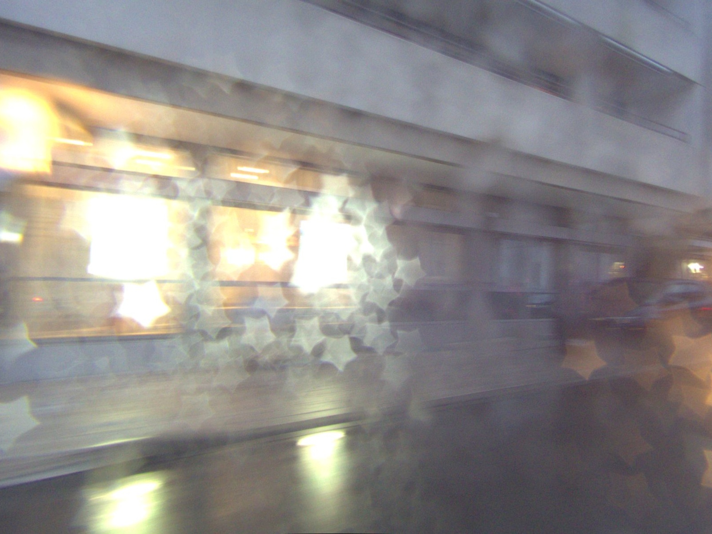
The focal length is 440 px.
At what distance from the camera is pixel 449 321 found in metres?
10.1

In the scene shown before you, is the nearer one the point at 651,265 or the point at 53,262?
the point at 53,262

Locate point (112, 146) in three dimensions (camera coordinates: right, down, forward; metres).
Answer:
(-3.92, -1.87, 6.94)

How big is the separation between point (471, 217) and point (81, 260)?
25.5 ft

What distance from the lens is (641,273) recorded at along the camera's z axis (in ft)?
52.0

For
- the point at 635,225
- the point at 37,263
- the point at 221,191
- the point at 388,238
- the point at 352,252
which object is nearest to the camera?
the point at 37,263

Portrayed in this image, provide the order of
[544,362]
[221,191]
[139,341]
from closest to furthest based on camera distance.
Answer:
[139,341]
[221,191]
[544,362]

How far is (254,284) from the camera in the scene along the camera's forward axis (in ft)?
22.8

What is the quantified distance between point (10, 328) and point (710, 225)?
66.2 ft

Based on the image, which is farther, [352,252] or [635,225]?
[635,225]

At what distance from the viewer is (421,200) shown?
9.75 metres

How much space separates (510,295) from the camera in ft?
37.5

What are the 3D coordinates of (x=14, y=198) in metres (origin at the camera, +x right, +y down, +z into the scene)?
(-4.87, -0.94, 6.09)

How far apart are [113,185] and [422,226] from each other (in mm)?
6068

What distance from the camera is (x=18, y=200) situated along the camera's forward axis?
19.9 feet

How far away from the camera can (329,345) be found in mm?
8425

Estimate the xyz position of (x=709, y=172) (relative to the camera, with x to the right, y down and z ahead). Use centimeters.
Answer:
(1129, -289, 1441)

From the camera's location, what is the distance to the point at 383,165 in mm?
8577

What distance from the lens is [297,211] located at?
27.1 feet

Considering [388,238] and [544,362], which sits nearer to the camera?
[544,362]

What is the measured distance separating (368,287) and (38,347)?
5572mm

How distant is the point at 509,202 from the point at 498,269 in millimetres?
1709

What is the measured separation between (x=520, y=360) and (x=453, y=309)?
272cm
